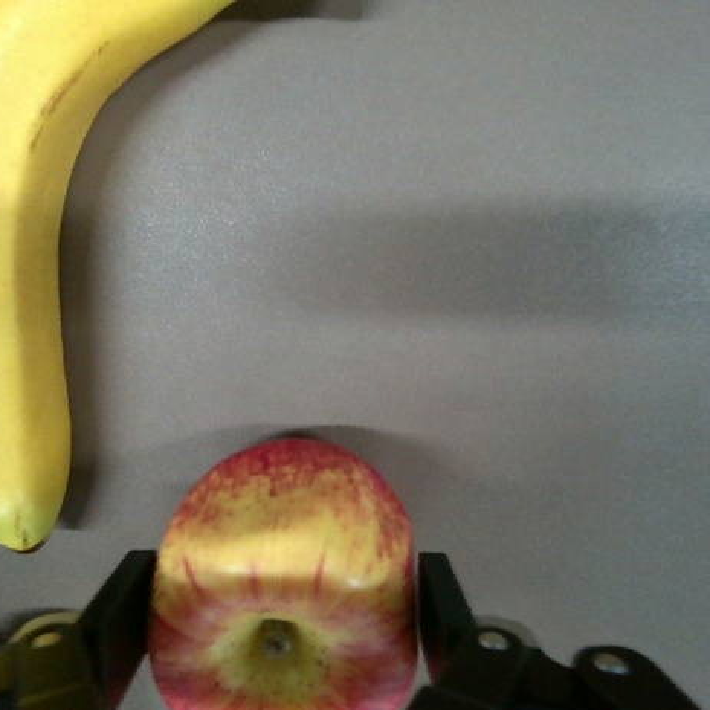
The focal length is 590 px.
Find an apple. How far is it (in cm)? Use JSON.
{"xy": [283, 625], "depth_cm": 14.2}
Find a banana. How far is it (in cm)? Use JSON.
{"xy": [16, 77], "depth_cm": 13.5}
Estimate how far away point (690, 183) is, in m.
0.159
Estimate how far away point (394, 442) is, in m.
0.182
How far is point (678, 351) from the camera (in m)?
0.169
